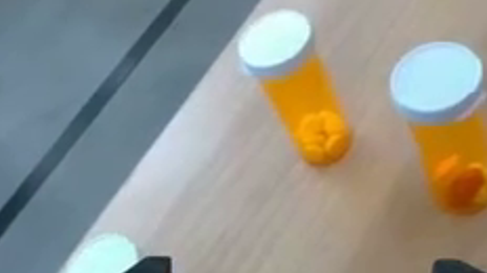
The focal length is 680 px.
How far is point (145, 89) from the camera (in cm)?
187.6
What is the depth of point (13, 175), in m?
1.892
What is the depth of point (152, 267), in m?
0.100
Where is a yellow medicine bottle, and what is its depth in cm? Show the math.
Location: (278, 55)
Opposite edges: (268, 100), (327, 78)
Apparent span = √((327 - 268)² + (100 - 78)²) = 63 px
Real span ≈ 2.2 cm
Depth = focal length · real span / apparent span = 680 · 2.2 / 63 = 23.7 cm
